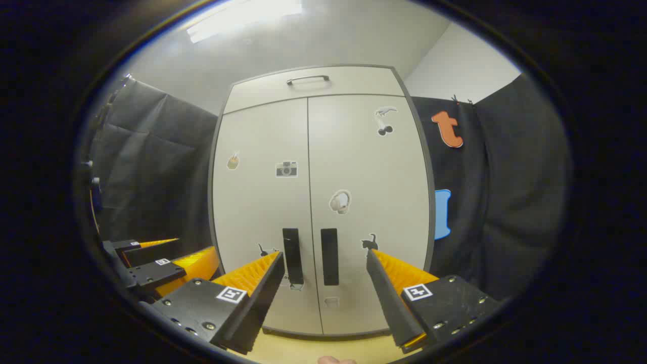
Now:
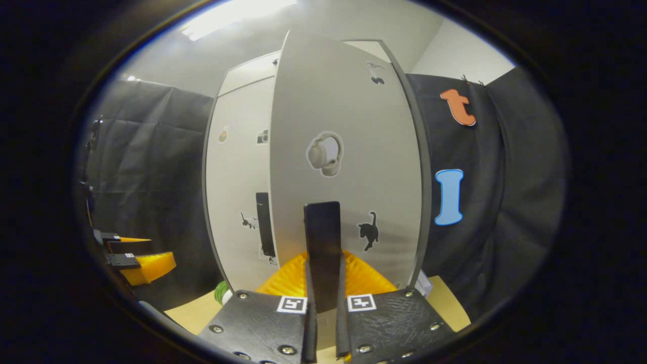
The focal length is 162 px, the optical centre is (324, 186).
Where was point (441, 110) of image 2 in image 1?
[432, 134]
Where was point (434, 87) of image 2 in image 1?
[427, 110]
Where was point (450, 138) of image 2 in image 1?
[439, 160]
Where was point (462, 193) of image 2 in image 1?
[449, 211]
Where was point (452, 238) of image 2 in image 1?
[442, 250]
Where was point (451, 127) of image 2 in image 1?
[440, 149]
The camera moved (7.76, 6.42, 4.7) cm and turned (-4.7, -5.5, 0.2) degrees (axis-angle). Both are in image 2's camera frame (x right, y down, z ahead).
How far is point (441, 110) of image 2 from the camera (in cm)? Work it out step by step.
Same point in image 1: (432, 134)
Lens distortion: too large to triangulate
Estimated depth ≈ 71.1 cm
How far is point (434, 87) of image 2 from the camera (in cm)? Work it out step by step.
Same point in image 1: (427, 110)
Lens distortion: too large to triangulate
Estimated depth ≈ 71.9 cm
